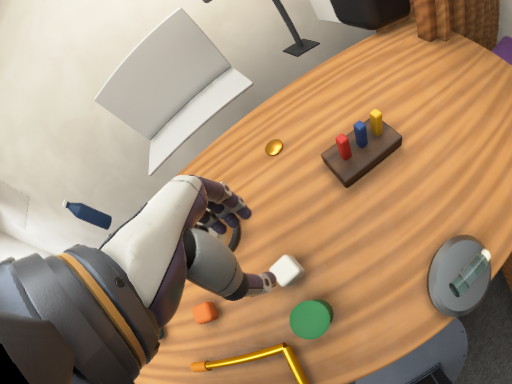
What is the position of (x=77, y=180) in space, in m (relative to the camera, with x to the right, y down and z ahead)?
(-1.375, -0.089, 1.081)

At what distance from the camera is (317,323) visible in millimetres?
190

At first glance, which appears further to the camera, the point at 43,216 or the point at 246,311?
the point at 43,216

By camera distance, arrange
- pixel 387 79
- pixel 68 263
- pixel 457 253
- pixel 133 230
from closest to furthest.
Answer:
1. pixel 68 263
2. pixel 133 230
3. pixel 457 253
4. pixel 387 79

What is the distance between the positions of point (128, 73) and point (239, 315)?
0.772m

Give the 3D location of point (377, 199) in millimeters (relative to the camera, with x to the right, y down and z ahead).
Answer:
(179, 11, 253)

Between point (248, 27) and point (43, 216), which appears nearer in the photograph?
point (248, 27)

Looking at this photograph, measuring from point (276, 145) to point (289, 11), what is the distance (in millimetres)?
1111

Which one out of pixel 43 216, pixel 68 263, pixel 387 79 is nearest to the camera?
pixel 68 263

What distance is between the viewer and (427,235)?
193mm

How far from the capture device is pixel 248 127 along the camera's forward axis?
470 mm

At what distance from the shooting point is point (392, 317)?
0.176 metres

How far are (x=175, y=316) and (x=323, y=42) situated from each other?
163.1 centimetres

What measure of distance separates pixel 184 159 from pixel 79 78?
37.68 inches

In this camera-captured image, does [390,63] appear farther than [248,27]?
No

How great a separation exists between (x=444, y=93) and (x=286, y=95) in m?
0.379

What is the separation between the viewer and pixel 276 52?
1.036 metres

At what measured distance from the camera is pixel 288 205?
0.328 metres

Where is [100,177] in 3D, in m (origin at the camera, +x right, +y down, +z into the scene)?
(-1.179, -0.110, 1.172)

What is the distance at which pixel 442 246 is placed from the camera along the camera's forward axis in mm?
168

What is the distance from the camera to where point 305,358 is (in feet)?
0.673

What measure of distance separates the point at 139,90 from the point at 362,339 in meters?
0.878

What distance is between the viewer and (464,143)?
0.627 feet
